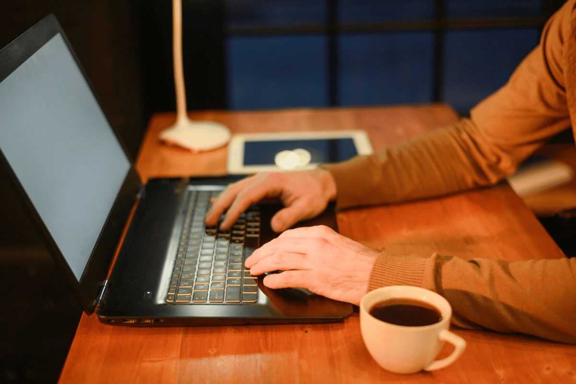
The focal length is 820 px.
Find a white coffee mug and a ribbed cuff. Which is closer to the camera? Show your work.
White coffee mug: pixel (408, 338), depth ~ 86.9 cm
Ribbed cuff: pixel (397, 271), depth ~ 98.3 cm
Depths: 86.9 < 98.3
Closer: white coffee mug
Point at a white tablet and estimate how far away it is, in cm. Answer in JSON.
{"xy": [294, 150], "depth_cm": 141.1}
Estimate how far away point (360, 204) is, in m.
1.21
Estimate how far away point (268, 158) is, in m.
1.38
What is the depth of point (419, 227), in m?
1.16
